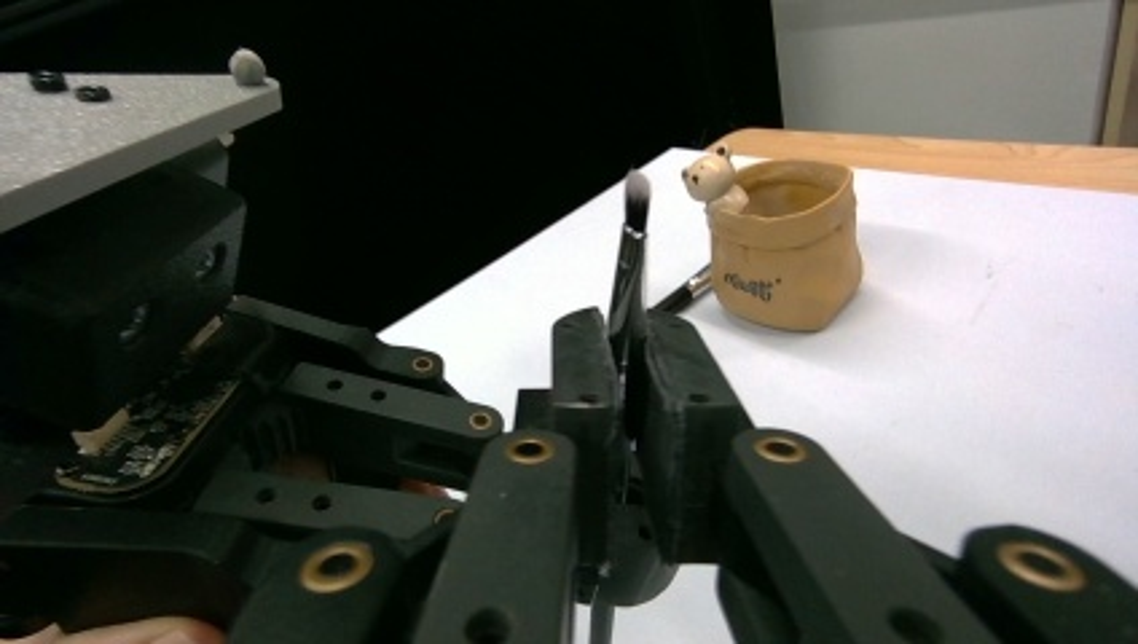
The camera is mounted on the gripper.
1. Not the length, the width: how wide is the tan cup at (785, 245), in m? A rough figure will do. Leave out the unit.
0.07
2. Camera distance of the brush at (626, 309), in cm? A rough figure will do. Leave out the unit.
10
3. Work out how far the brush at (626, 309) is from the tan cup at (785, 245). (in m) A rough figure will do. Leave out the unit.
0.22
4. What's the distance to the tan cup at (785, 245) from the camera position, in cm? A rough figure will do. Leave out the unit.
30
